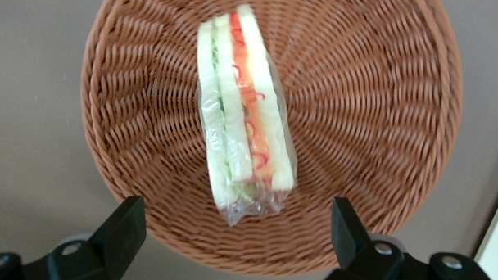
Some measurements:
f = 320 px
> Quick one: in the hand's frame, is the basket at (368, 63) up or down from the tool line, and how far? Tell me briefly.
Go 64 mm up.
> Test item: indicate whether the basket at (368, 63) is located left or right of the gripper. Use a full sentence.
In this image, the basket at (368, 63) sits on the gripper's right.
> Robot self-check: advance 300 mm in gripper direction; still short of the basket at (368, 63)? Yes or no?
No.
